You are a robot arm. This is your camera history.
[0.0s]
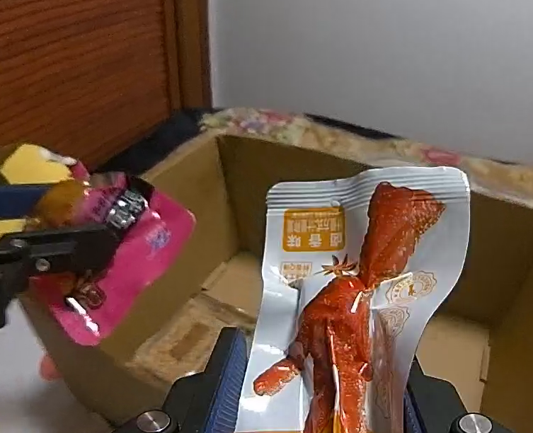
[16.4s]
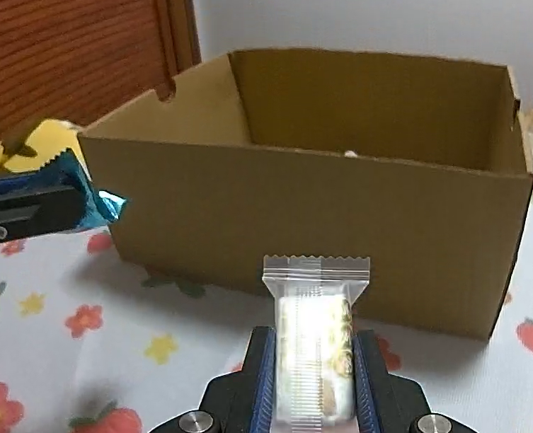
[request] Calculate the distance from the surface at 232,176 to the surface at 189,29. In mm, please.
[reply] The distance separating the surface at 232,176 and the surface at 189,29 is roughly 2187 mm.
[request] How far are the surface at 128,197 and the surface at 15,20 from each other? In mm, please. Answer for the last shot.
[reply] The actual distance between the surface at 128,197 and the surface at 15,20 is close to 765 mm.
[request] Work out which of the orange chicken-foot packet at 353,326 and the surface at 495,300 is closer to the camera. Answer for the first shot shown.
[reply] From the camera's viewpoint, the closer of the orange chicken-foot packet at 353,326 and the surface at 495,300 is the orange chicken-foot packet at 353,326.
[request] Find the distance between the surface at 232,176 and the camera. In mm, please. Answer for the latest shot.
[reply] The distance from the camera to the surface at 232,176 is 252 mm.
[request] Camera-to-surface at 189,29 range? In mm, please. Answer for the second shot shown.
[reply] From the lens, the surface at 189,29 is about 2166 mm away.
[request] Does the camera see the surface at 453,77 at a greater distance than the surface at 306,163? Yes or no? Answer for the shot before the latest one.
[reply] Yes.
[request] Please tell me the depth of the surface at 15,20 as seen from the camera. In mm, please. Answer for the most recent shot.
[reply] In camera coordinates, the surface at 15,20 has a depth of 769 mm.
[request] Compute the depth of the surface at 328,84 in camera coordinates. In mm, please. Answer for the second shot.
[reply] Measured from the camera, the surface at 328,84 is 435 mm away.
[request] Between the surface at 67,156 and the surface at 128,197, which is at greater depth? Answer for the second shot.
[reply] For the surface at 67,156 versus the surface at 128,197, the deeper object is the surface at 128,197.
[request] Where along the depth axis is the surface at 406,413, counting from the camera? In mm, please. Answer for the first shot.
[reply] Seen from the camera, the surface at 406,413 lies at a depth of 85 mm.
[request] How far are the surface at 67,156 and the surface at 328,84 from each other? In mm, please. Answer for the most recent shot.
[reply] A straight line from the surface at 67,156 to the surface at 328,84 would be 329 mm long.
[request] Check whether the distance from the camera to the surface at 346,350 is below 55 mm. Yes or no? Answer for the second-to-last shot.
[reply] No.
